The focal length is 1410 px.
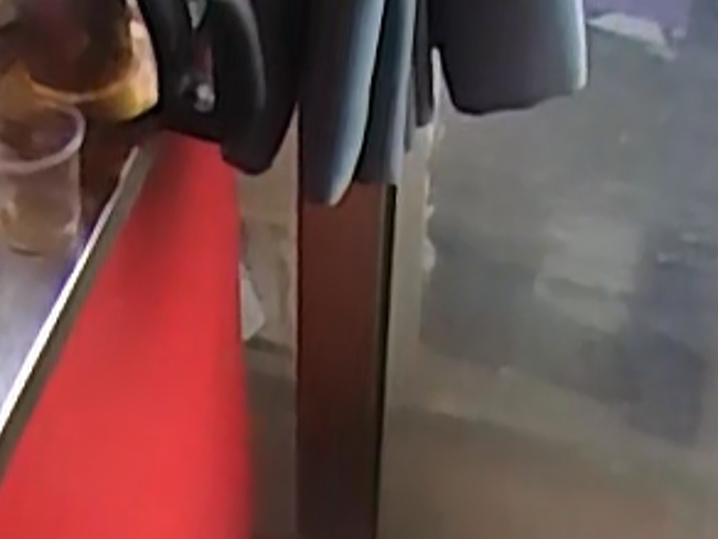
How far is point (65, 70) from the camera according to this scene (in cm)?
70.8

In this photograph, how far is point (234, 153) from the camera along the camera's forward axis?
71.2cm

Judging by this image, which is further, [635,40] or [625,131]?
[635,40]

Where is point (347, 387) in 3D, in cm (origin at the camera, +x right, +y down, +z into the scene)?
(-1.0, 10.4, 125.2)

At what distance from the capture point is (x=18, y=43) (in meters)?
0.725

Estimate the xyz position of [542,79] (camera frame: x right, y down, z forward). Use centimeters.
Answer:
(9.6, -10.0, 75.1)

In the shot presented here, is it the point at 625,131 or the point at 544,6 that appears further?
the point at 625,131

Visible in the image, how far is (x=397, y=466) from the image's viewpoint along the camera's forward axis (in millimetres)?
1356

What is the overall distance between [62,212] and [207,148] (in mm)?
75

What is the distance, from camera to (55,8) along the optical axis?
26.70 inches

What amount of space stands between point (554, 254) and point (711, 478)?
0.266 m

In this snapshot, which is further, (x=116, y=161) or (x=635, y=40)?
(x=635, y=40)

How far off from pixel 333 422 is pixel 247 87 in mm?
682

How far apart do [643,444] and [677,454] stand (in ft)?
0.100

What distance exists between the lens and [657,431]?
1237 mm

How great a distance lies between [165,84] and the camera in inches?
26.67

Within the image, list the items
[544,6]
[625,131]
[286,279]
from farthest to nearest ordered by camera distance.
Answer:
1. [286,279]
2. [625,131]
3. [544,6]

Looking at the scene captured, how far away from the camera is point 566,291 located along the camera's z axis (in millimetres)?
1405

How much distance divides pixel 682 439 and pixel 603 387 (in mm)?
77

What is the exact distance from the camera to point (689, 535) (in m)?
1.246

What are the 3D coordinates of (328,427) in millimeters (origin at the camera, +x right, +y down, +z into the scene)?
(-29, 145, 1313)

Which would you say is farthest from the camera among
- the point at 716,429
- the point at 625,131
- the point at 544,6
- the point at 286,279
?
the point at 286,279

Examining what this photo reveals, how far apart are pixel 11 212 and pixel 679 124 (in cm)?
40.3
